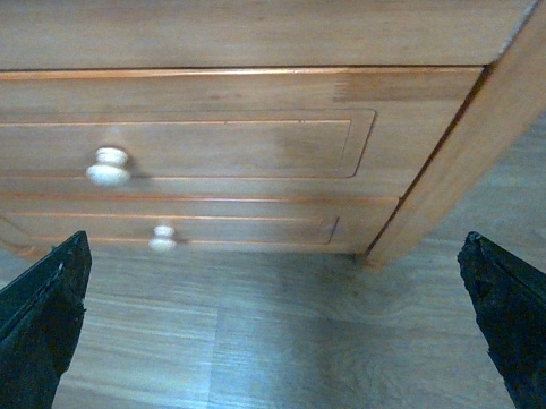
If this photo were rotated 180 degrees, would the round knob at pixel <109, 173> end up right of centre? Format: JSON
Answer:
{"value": "yes"}
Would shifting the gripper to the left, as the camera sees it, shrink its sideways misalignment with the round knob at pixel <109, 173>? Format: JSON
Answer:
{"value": "yes"}
